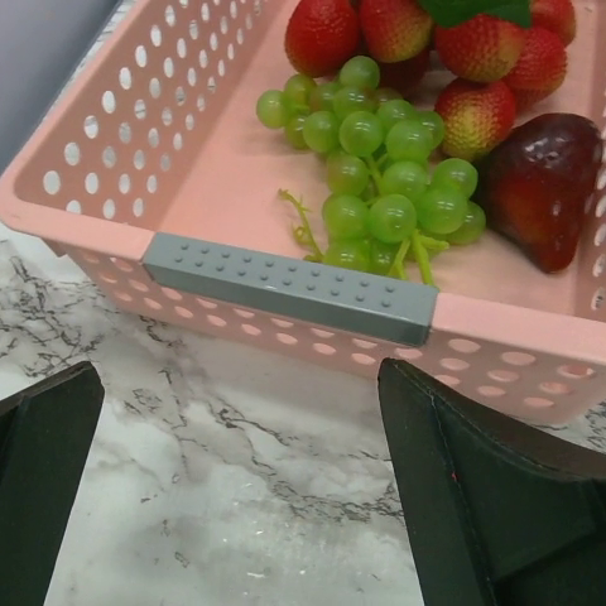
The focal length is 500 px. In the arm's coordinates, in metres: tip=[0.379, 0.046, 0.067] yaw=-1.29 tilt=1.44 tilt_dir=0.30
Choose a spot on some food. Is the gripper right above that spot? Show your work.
Food: pixel (539, 176)
Going straight down, the gripper lands at: (263, 429)
Gap right in the image ≈ 0.114 m
Gap up in the image ≈ 0.080 m
Image right, in the arm's axes = (cos(yaw), sin(yaw)) = (cos(-1.29), sin(-1.29)) = (0.277, -0.961)
Image up, in the arm's axes = (-sin(yaw), cos(yaw)) = (0.961, 0.277)
Move = gap right × image right + gap up × image up = 0.114 × (0.277, -0.961) + 0.080 × (0.961, 0.277) = (0.108, -0.087) m
New position = tip + move = (0.379, 0.046) + (0.108, -0.087) = (0.487, -0.041) m
Length of the move = √(0.108² + (-0.087)²) = 0.139 m
Lined up (within 0.02 m)? 0.139 ≥ 0.02, so no
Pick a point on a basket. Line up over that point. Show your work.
Basket: pixel (149, 177)
Going straight down, the gripper lands at: (263, 429)
Gap right in the image ≈ -0.050 m
Gap up in the image ≈ 0.119 m
Image right, in the arm's axes = (cos(yaw), sin(yaw)) = (cos(-1.29), sin(-1.29)) = (0.277, -0.961)
Image up, in the arm's axes = (-sin(yaw), cos(yaw)) = (0.961, 0.277)
Move = gap right × image right + gap up × image up = -0.050 × (0.277, -0.961) + 0.119 × (0.961, 0.277) = (0.101, 0.081) m
New position = tip + move = (0.379, 0.046) + (0.101, 0.081) = (0.480, 0.127) m
Length of the move = √(0.101² + 0.081²) = 0.129 m
Lined up to begin with (within 0.02 m)? 0.129 ≥ 0.02, so no
